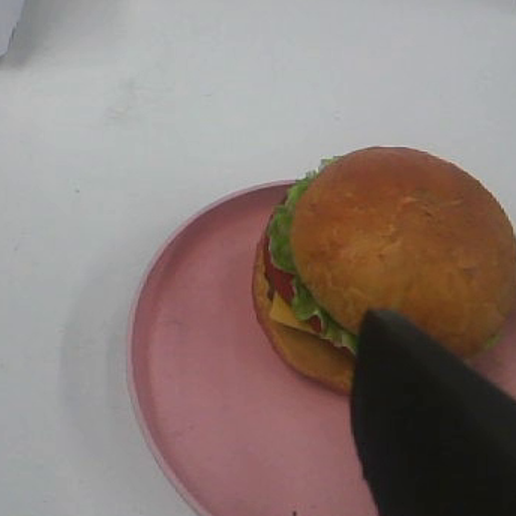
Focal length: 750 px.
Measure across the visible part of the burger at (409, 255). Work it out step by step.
Physical size ≈ 12.2 cm
Endpoints: (254, 298), (511, 227)
Size in the image = √((511 − 254)² + (298 − 227)²) = 267 px
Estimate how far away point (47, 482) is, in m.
0.346
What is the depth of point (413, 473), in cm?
10.1
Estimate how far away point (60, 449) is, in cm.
35.6
